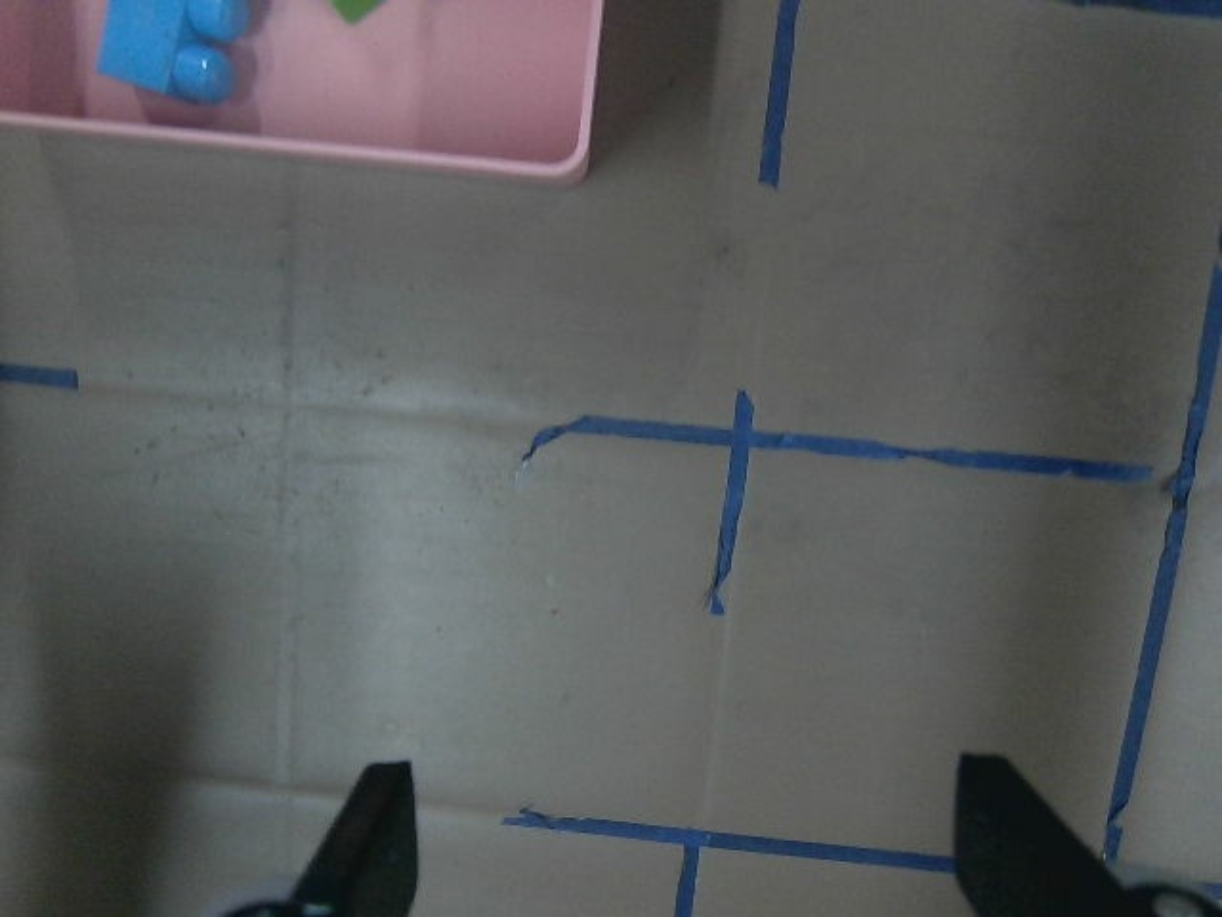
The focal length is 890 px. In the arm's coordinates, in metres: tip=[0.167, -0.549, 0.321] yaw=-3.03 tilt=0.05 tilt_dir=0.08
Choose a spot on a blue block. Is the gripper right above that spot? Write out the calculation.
Blue block: at (159, 42)
Going straight down, the gripper lands at: (669, 496)
Gap right in the image ≈ -0.245 m
Gap up in the image ≈ 0.235 m
Image right, in the arm's axes = (cos(yaw), sin(yaw)) = (cos(-3.03), sin(-3.03)) = (-0.994, -0.111)
Image up, in the arm's axes = (-sin(yaw), cos(yaw)) = (0.111, -0.994)
Move = gap right × image right + gap up × image up = -0.245 × (-0.994, -0.111) + 0.235 × (0.111, -0.994) = (0.270, -0.206) m
Target = tip + move = (0.167, -0.549) + (0.270, -0.206) = (0.437, -0.755) m
Length of the move = √(0.270² + (-0.206)²) = 0.340 m
Lined up (within 0.02 m)? 0.340 ≥ 0.02, so no
